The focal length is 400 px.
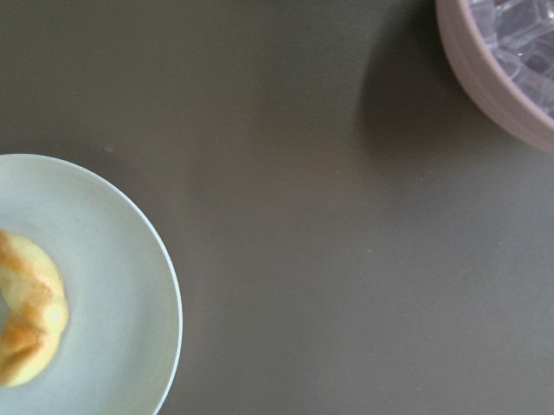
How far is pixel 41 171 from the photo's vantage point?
250 millimetres

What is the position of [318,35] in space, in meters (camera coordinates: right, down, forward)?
(0.026, -0.113, 0.265)

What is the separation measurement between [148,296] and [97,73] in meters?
0.15

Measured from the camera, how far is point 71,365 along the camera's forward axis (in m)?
0.26

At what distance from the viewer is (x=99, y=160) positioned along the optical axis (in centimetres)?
27.0

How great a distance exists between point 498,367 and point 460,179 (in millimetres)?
124

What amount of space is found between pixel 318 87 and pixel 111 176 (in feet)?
0.49

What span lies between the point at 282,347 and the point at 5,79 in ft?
0.86

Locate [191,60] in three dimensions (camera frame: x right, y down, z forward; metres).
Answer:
(-0.058, -0.098, 0.268)

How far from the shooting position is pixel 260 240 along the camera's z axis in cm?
26.5

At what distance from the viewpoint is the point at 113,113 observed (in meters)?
0.27

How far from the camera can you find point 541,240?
0.847 feet

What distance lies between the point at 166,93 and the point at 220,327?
16.0cm

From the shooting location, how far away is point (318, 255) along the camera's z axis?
26.4cm

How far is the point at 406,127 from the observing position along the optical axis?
262 millimetres

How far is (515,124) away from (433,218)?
7.5cm

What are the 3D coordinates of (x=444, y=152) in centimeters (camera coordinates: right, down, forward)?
(10.8, -3.5, 26.1)

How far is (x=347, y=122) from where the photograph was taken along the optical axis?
0.865 ft
